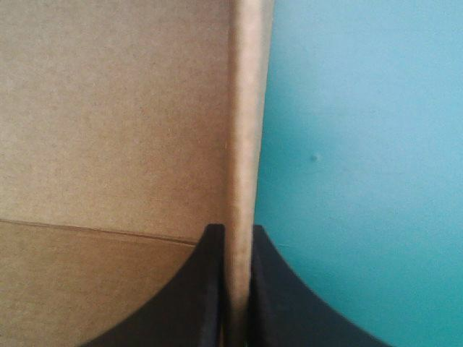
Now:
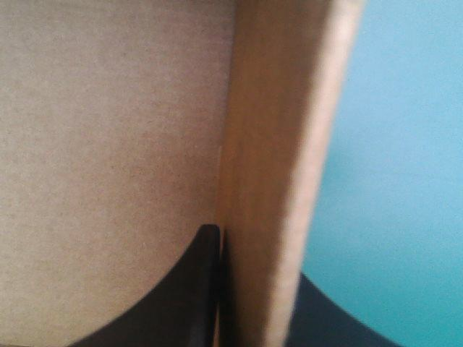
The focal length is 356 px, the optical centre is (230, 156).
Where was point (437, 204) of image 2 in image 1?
[453, 54]
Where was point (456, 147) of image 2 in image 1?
out of view
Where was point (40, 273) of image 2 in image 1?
[111, 138]
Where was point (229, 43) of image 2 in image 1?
out of view
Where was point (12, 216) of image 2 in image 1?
[87, 88]
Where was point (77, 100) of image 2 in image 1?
out of view
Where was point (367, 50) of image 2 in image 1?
out of view
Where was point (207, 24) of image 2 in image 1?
out of view
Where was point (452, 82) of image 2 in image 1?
out of view
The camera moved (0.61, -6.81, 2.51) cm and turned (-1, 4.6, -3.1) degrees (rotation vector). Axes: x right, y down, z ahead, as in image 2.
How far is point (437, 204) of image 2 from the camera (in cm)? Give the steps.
In image 1: (453, 54)
Lens distortion: small
With the camera's turn undone = (453, 54) rotated by (1, -4.6, 3.1) degrees = (421, 63)
Disparity in y = 63 - 204 = -141 px
Pixels from centre = 63 - 156 = -93 px
Depth = (focal length * move down - pixels from centre * move ahead) / disparity = (356 * (-6.81) - (-93) * 2.51) / (-141) = (-2424.36 - (-233.43)) / (-141) = -2190.93 / (-141) = 15.5 cm
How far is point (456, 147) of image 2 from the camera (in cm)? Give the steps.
In image 1: out of view, so can't triangulate
Depth ~ 15.1 cm
